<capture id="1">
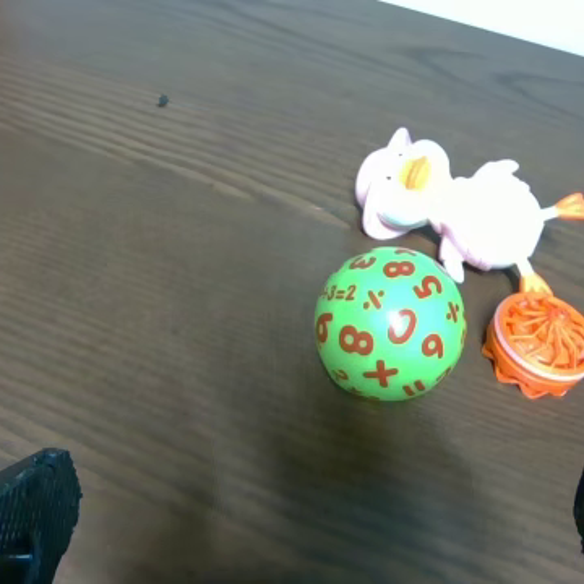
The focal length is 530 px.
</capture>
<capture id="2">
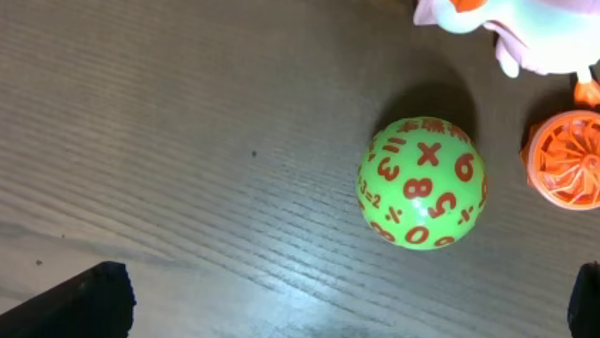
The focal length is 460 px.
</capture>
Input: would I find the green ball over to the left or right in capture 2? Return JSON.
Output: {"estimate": "right"}
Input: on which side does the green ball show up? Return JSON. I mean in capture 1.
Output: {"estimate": "right"}
